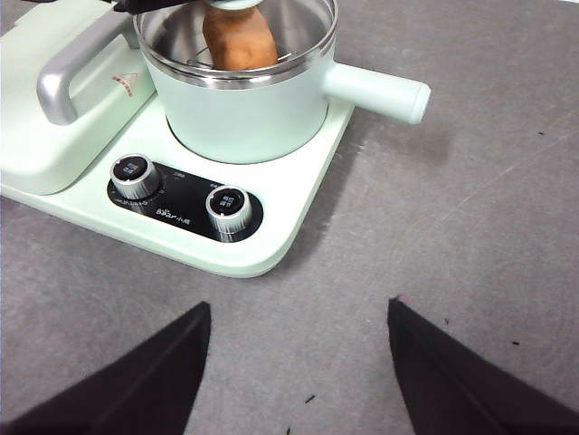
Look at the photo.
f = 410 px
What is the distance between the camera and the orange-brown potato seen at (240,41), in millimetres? Roughly 317 millimetres from the viewpoint.
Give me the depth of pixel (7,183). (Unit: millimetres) It's roughly 332 millimetres from the lens.
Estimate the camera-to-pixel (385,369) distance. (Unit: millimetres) Maybe 313 millimetres.
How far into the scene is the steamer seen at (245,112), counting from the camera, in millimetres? I'd say 307 millimetres.
